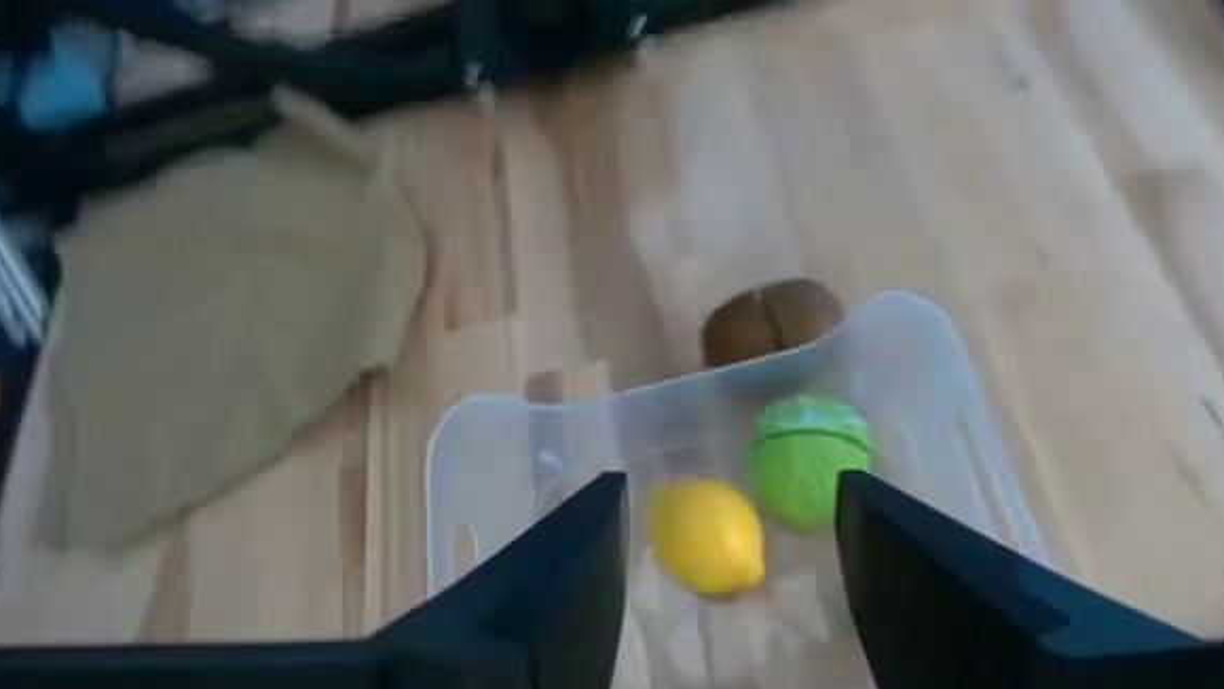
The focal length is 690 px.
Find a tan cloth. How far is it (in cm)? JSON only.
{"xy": [210, 318], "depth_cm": 40.0}
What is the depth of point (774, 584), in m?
0.291
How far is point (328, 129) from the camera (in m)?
0.418
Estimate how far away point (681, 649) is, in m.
0.287
